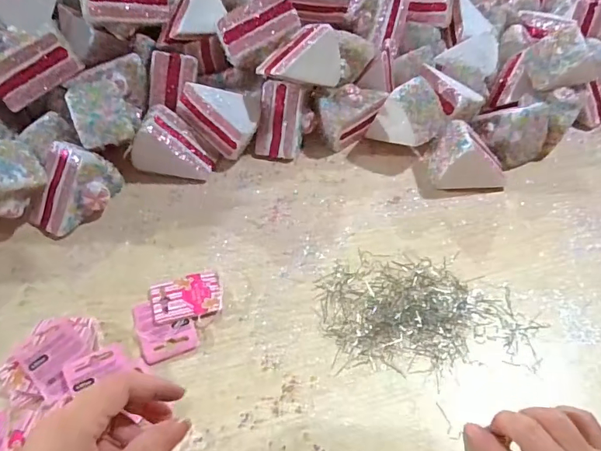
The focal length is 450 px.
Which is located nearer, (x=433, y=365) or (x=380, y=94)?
(x=433, y=365)

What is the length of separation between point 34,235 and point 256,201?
0.742 ft

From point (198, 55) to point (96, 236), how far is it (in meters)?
0.239

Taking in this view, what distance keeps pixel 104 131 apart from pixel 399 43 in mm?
405

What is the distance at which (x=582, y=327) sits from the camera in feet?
1.342

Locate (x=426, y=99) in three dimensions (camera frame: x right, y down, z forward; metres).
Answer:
(0.139, -0.138, 0.494)

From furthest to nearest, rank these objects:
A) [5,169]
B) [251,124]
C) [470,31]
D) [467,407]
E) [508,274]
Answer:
[470,31] > [251,124] > [508,274] > [5,169] > [467,407]

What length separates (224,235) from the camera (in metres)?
0.460

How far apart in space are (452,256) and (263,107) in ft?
0.872

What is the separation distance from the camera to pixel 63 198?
441mm

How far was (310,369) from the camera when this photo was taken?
378mm

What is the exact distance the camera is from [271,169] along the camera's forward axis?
0.520 m

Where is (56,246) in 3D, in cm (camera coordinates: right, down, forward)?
(-24.1, 2.0, 44.4)

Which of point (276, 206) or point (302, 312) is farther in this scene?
point (276, 206)

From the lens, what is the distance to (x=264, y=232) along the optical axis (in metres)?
0.466

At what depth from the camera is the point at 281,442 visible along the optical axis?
0.344m

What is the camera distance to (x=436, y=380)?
37.6 centimetres

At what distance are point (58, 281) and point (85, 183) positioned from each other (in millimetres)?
97

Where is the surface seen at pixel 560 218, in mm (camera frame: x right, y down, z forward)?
(283, -7, 490)

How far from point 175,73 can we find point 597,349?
50.0 cm

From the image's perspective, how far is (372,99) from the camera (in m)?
0.530

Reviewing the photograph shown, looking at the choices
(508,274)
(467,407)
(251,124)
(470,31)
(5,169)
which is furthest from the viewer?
(470,31)
